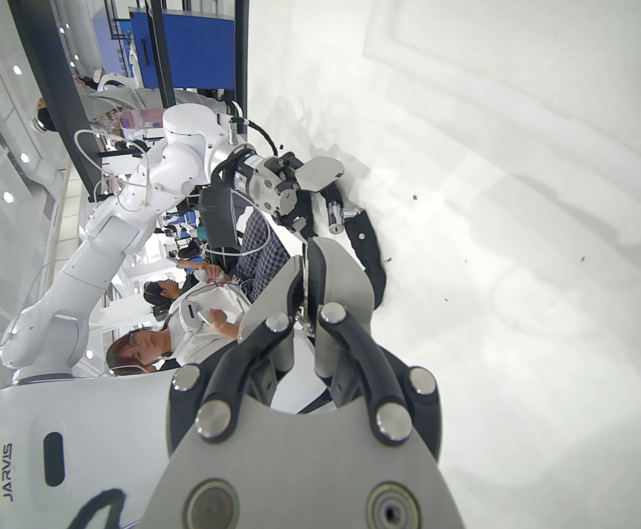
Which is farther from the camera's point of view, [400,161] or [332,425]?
[400,161]

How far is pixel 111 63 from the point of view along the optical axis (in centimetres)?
407.8

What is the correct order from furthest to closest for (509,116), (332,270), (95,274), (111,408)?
(95,274) > (111,408) > (509,116) > (332,270)

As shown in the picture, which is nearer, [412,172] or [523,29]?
[523,29]

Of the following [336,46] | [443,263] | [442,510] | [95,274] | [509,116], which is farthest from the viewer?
[95,274]

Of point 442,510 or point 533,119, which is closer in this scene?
point 442,510

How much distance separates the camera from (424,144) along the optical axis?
0.211 metres

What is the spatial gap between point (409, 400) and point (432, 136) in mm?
214

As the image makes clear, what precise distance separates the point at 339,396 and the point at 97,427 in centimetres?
46.8

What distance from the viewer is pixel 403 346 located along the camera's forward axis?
30.7 centimetres

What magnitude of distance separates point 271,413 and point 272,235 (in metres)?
0.861

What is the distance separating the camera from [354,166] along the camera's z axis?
0.966ft

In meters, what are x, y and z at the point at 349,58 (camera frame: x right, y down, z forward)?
(0.040, -0.214, 0.250)

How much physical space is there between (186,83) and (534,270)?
198.8 centimetres

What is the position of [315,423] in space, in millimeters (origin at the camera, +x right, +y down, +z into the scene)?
(1, 41, 57)

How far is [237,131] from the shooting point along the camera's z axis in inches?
11.82

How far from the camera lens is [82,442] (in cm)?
31.2

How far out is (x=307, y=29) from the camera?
290 millimetres

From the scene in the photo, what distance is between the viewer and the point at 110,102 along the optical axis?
1679 mm

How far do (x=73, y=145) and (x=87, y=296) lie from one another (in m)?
0.582

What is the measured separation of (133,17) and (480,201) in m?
1.911

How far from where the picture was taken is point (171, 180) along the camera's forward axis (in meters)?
0.360

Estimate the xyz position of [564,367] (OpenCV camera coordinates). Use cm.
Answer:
(18.6, 8.3, 15.9)
